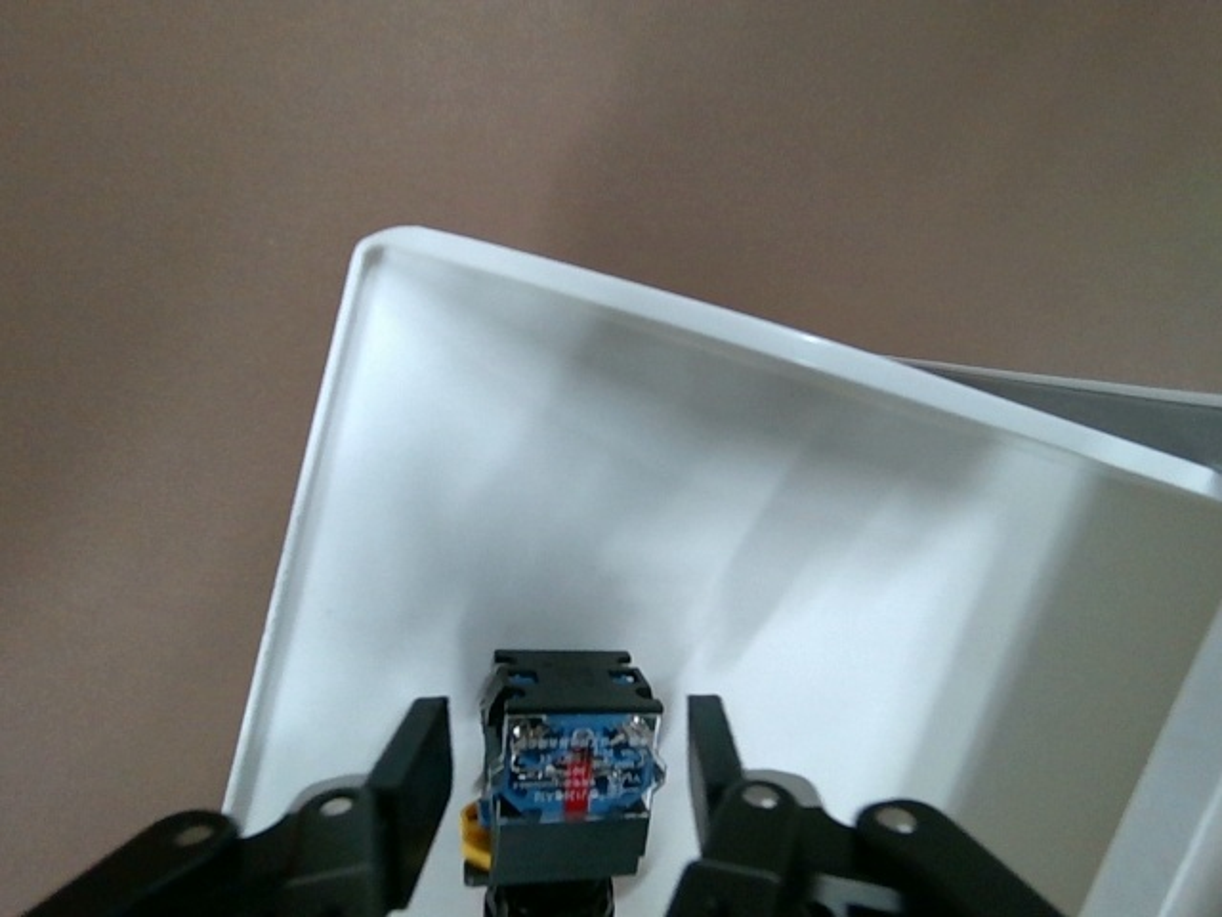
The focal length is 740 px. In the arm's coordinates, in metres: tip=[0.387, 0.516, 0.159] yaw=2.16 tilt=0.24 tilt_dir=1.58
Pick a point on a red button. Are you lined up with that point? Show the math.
Red button: at (571, 774)
Where the gripper would land: (566, 730)
Gap right in the image ≈ -0.001 m
Gap up in the image ≈ -0.008 m
Image right, in the arm's axes = (cos(yaw), sin(yaw)) = (cos(2.16), sin(2.16)) = (-0.556, 0.831)
Image up, in the arm's axes = (-sin(yaw), cos(yaw)) = (-0.831, -0.556)
Move = gap right * image right + gap up * image up = -0.001 * (-0.556, 0.831) + (-0.008) * (-0.831, -0.556) = (0.007, 0.004) m
Goal = tip + move = (0.387, 0.516) + (0.007, 0.004) = (0.394, 0.520) m
Length of the move = sqrt(0.007^2 + 0.004^2) = 0.008 m
Lined up (within 0.02 m)? 0.008 < 0.02, so yes
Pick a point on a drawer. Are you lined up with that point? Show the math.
Drawer: at (344, 480)
Where the gripper would land: (566, 730)
Gap right in the image ≈ -0.047 m
Gap up in the image ≈ 0.053 m
Image right, in the arm's axes = (cos(yaw), sin(yaw)) = (cos(2.16), sin(2.16)) = (-0.556, 0.831)
Image up, in the arm's axes = (-sin(yaw), cos(yaw)) = (-0.831, -0.556)
Move = gap right * image right + gap up * image up = -0.047 * (-0.556, 0.831) + 0.053 * (-0.831, -0.556) = (-0.018, -0.069) m
Goal = tip + move = (0.387, 0.516) + (-0.018, -0.069) = (0.369, 0.447) m
Length of the move = sqrt((-0.018)^2 + (-0.069)^2) = 0.071 m
Lined up (within 0.02 m)? 0.071 >= 0.02, so no
